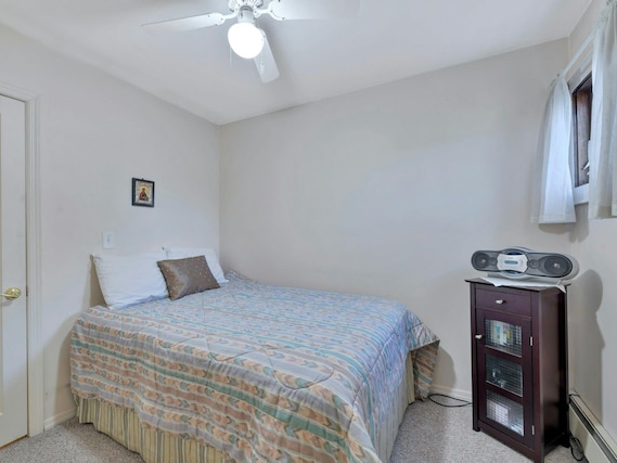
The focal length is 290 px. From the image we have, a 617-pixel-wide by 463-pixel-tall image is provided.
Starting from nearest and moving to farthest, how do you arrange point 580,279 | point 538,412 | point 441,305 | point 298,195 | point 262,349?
point 262,349 < point 538,412 < point 580,279 < point 441,305 < point 298,195

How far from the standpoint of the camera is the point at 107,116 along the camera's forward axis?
221 cm

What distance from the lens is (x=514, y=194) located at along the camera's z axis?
213 centimetres

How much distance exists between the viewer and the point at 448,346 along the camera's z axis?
90.6 inches

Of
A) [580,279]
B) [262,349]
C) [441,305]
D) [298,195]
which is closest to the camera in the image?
[262,349]

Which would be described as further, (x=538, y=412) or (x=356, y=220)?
(x=356, y=220)

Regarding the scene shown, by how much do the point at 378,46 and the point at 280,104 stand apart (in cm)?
115

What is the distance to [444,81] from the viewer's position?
7.67 feet

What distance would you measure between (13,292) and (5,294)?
3 cm

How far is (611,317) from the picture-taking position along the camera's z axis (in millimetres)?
1547

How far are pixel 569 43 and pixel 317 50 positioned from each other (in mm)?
1641

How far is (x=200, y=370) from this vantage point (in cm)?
127

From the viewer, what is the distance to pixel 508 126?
2.15 metres

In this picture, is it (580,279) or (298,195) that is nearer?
(580,279)

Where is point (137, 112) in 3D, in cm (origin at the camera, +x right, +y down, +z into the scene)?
(-147, -102, 243)

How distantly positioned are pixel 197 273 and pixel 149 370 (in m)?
1.10

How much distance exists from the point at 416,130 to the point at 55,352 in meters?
3.08

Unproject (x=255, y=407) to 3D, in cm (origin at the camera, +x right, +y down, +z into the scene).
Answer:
(-20, 66, 110)

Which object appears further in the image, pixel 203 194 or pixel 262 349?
pixel 203 194

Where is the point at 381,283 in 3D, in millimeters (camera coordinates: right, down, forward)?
(605, 440, 2504)

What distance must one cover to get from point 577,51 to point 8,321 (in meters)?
3.73

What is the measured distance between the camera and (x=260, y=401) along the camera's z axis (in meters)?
1.08

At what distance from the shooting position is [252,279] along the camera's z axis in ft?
10.2
